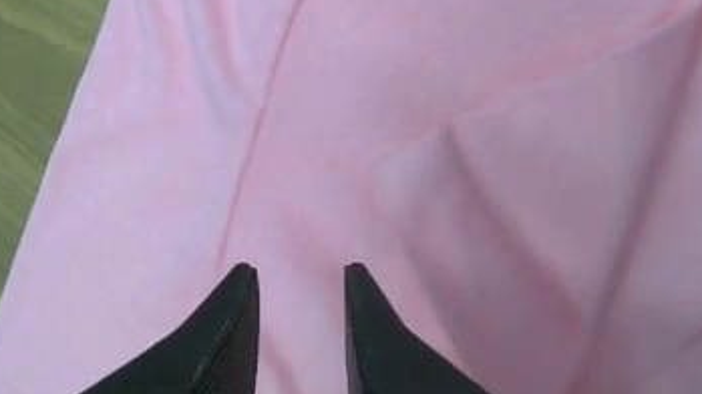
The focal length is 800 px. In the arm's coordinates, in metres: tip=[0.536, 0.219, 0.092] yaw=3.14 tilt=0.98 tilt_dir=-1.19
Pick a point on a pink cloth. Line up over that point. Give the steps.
Pink cloth: at (546, 3)
Spot straight below the gripper: (444, 249)
Error right in the image: about 0.029 m
Error up in the image: about 0.062 m
Image right, in the arm's axes = (cos(yaw), sin(yaw)) = (cos(3.14), sin(3.14)) = (-1.000, 0.002)
Image up, in the arm's axes = (-sin(yaw), cos(yaw)) = (-0.002, -1.000)
Move = error right * image right + error up * image up = 0.029 * (-1.000, 0.002) + 0.062 * (-0.002, -1.000) = (-0.029, -0.062) m
Target = tip + move = (0.536, 0.219) + (-0.029, -0.062) = (0.507, 0.157) m
Distance to move = sqrt((-0.029)^2 + (-0.062)^2) = 0.068 m
Lined up before the move (within 0.02 m)? 0.068 >= 0.02, so no
